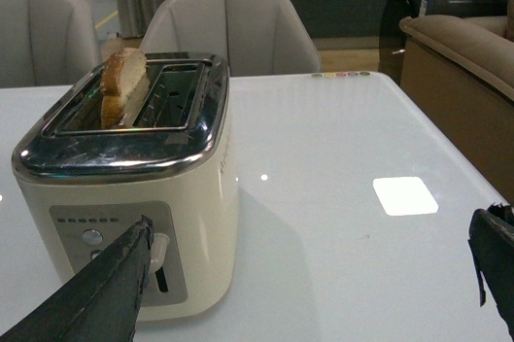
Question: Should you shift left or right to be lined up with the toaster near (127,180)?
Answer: left

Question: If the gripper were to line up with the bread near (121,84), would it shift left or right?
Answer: left

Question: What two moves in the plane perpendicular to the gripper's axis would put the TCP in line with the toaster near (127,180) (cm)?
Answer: left: 9.7 centimeters and down: 8.1 centimeters

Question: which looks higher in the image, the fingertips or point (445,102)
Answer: point (445,102)

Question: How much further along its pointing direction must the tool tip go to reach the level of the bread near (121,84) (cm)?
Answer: 23.0 centimeters

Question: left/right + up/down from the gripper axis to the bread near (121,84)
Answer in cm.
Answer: left: 12.9 centimeters and down: 5.7 centimeters

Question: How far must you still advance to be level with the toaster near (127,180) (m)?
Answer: 0.127 meters

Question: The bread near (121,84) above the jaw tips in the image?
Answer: yes

